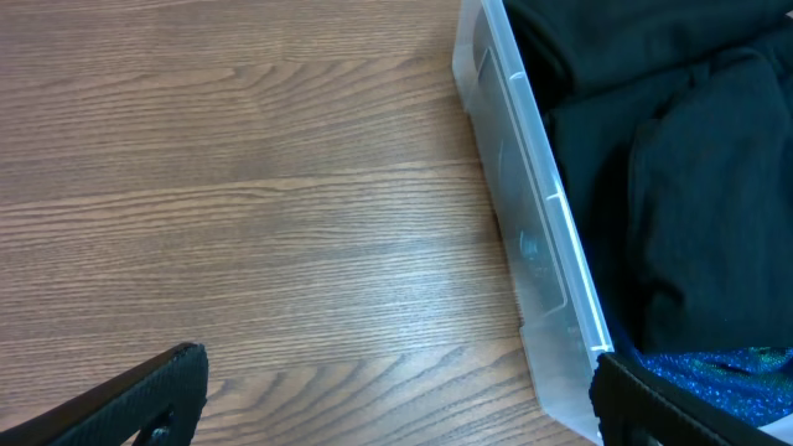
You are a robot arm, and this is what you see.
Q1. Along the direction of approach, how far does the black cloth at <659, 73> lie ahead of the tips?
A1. Approximately 21.0 centimetres.

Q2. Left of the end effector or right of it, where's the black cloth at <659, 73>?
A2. Right.

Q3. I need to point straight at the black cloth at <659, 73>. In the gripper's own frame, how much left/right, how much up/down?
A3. 17.3 centimetres to the right, 4.6 centimetres up.

